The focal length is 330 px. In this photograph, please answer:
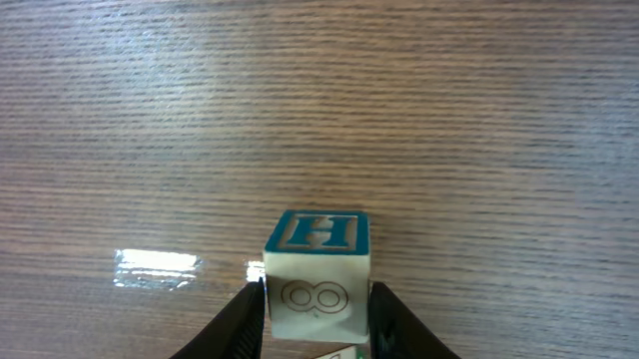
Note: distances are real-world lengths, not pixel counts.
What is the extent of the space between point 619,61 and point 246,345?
12.8 centimetres

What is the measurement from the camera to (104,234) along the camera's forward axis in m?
0.130

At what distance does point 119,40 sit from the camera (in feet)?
0.348

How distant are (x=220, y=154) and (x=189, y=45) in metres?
0.037

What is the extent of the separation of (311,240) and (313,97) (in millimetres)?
46

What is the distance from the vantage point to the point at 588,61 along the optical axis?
0.093 meters

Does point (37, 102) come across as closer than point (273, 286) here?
No

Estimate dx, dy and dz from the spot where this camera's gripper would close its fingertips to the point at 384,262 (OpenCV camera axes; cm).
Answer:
(2.6, -0.4, 2.5)

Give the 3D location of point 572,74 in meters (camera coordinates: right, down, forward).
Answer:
(0.076, -0.031, 0.094)

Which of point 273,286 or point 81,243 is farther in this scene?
point 81,243

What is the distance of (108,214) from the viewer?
0.417ft

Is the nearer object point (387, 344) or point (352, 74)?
point (387, 344)

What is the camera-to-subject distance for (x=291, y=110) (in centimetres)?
10.7

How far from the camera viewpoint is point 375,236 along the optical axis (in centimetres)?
11.7

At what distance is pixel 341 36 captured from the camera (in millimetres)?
98

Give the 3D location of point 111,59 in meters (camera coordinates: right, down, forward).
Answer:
(-0.069, -0.040, 0.108)

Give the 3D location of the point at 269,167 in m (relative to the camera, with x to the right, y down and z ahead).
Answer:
(-0.017, -0.004, 0.114)

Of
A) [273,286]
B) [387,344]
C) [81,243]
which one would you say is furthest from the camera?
[81,243]

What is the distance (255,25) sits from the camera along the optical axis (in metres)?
0.101

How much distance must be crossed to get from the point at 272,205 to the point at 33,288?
120 mm

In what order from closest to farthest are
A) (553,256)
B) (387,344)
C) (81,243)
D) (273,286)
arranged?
(387,344) → (273,286) → (553,256) → (81,243)

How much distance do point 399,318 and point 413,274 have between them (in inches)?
2.14

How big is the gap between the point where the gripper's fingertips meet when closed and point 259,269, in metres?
0.039

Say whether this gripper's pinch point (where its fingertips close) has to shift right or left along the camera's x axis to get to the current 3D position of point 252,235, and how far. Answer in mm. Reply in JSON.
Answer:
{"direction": "left", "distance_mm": 24}

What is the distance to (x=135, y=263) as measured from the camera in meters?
0.133

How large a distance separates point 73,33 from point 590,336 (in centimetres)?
21.3

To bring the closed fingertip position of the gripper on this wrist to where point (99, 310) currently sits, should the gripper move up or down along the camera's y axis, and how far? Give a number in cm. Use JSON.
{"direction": "down", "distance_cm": 2.4}
